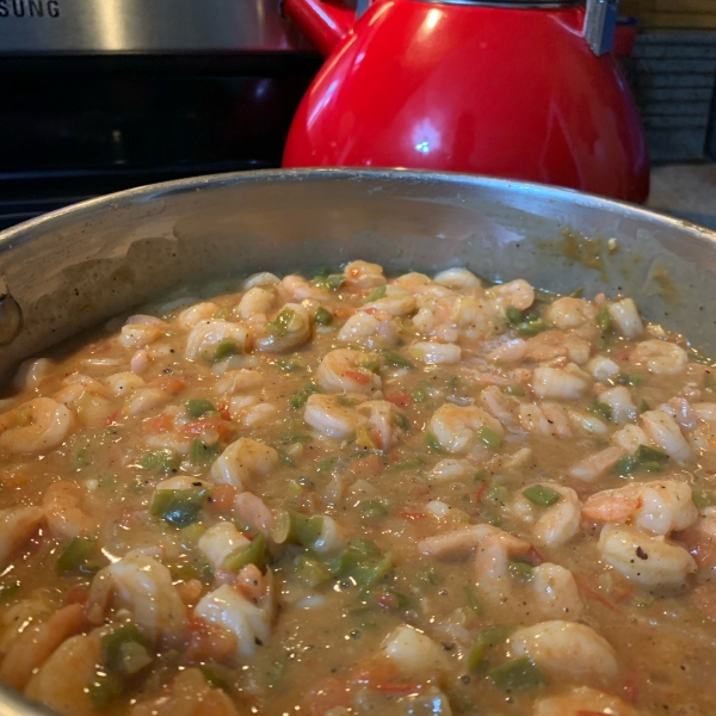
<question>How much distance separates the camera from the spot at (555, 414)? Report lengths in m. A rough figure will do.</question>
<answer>0.49 m.</answer>
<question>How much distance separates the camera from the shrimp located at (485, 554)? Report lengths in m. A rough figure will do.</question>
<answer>0.41 m.</answer>
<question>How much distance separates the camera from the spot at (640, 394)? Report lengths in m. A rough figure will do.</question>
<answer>0.52 m.</answer>
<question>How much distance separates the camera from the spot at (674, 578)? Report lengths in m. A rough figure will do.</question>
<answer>0.41 m.</answer>
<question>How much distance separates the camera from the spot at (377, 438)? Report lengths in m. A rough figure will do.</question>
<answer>0.47 m.</answer>
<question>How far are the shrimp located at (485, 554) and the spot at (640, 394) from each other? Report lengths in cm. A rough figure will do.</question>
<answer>15 cm.</answer>
